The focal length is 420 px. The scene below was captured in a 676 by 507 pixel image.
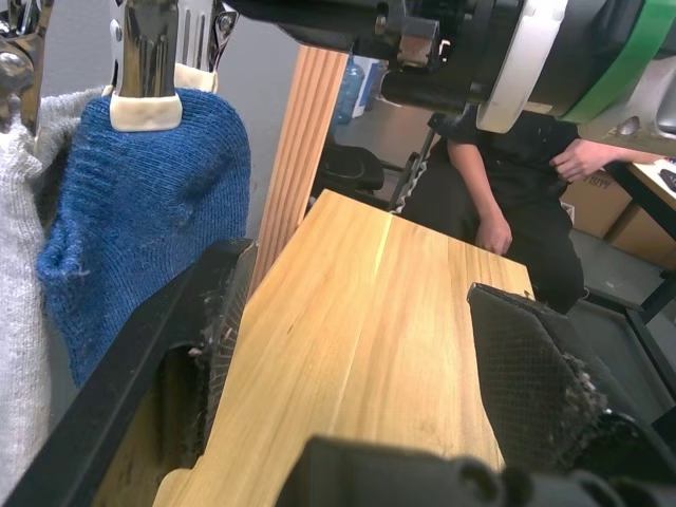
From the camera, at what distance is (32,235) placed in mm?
82

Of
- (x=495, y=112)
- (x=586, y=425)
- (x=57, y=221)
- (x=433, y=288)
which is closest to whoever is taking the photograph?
(x=586, y=425)

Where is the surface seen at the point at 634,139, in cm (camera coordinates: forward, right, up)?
(12.2, 8.8, 3.4)

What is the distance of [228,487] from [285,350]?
0.101 m

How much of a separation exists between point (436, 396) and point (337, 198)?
28.3 centimetres

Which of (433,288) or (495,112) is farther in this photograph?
(433,288)

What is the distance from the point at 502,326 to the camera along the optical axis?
0.283 feet

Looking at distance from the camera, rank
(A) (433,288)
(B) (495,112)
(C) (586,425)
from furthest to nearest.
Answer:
1. (A) (433,288)
2. (B) (495,112)
3. (C) (586,425)

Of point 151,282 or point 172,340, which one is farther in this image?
point 151,282

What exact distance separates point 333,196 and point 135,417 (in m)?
0.468

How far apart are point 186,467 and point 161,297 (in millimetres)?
29

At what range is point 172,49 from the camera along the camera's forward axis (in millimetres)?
93

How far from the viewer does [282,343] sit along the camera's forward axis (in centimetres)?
30.8

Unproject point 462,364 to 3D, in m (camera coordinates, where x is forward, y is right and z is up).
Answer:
(0.322, 0.097, -0.085)

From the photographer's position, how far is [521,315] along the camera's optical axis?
0.080 metres

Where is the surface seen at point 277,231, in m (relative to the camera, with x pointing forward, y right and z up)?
(0.420, -0.060, 0.023)

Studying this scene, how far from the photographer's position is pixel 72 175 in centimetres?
8.7

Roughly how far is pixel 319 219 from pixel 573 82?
14.25 inches

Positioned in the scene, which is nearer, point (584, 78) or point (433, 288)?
point (584, 78)

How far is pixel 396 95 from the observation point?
0.118 meters

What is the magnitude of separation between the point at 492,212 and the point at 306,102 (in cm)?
69.8

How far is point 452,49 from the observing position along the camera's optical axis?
4.21 inches

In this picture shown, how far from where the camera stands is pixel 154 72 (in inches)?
3.57
